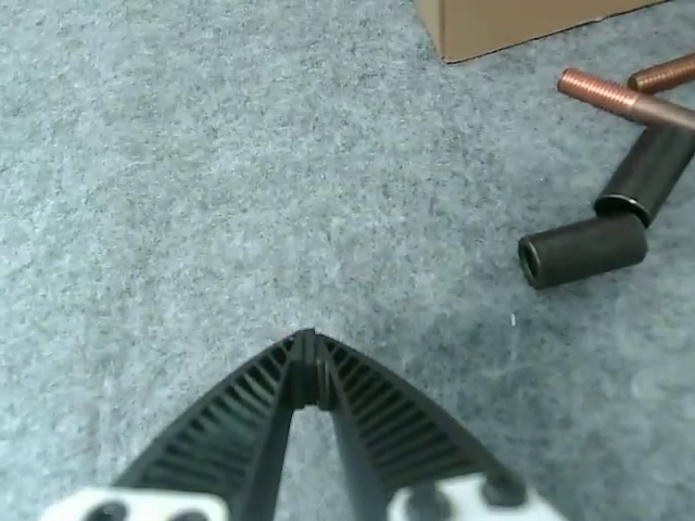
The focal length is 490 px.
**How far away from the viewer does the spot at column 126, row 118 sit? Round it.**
approximately 23 cm

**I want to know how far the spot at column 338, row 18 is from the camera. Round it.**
approximately 23 cm

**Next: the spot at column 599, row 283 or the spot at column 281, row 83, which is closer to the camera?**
the spot at column 599, row 283

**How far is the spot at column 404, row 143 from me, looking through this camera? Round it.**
approximately 20 cm

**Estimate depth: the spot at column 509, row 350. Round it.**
approximately 16 cm

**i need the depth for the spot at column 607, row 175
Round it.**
approximately 18 cm

